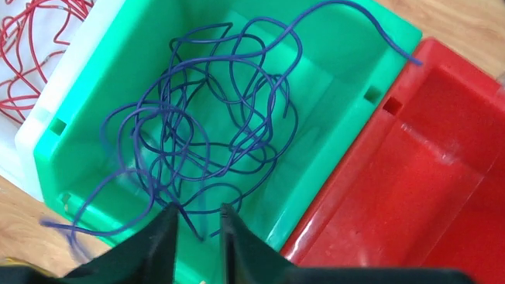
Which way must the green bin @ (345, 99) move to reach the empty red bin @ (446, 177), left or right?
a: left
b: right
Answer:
b: right
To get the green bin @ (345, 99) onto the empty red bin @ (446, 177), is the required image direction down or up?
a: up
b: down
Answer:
b: down
